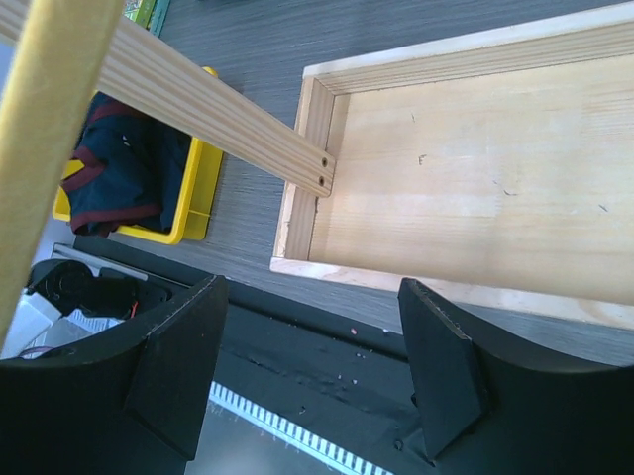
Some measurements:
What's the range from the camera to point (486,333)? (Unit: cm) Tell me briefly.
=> Relative to the camera, point (486,333) sits at a depth of 8.9 cm.
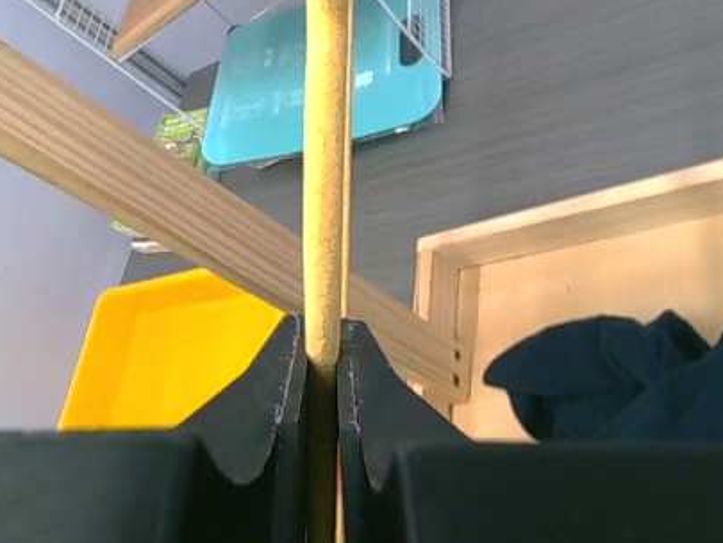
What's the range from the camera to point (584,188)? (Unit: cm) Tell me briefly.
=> Relative to the camera, point (584,188) sits at a depth of 61.2 cm.
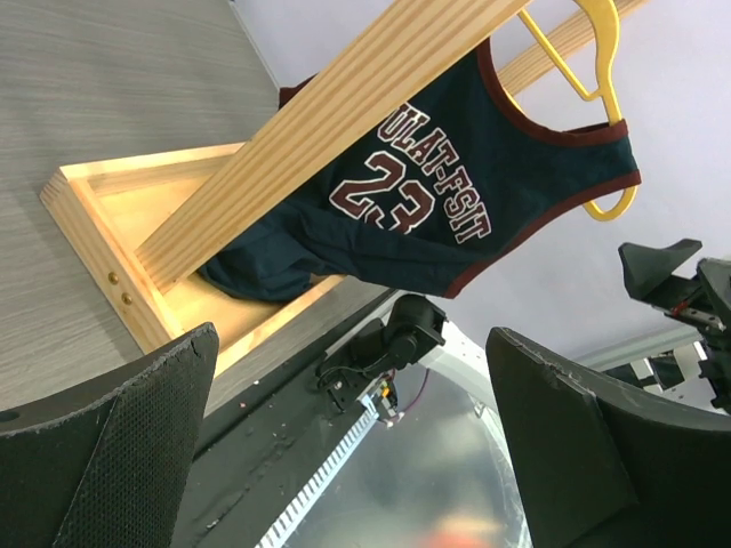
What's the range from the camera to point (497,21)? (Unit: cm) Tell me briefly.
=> Relative to the camera, point (497,21) sits at a depth of 24.6 cm.
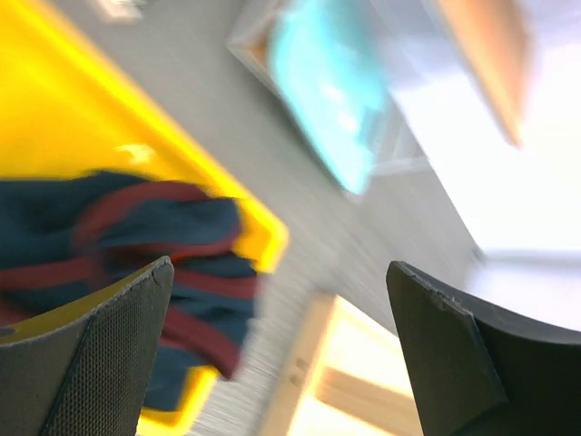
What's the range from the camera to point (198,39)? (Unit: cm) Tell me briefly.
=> Relative to the camera, point (198,39) sits at a depth of 43.1 cm.
